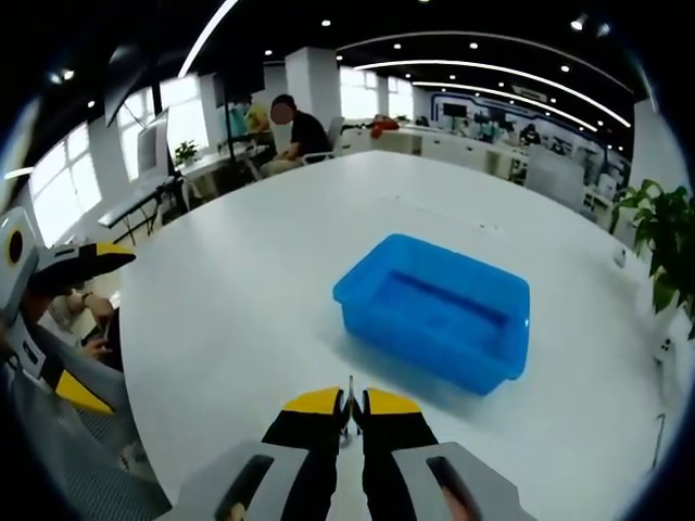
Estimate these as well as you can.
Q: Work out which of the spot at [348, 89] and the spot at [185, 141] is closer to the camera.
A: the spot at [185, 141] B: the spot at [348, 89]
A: A
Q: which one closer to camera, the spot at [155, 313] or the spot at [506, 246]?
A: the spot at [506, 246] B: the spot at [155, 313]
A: B
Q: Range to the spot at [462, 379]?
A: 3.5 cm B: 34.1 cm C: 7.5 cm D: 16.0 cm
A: D
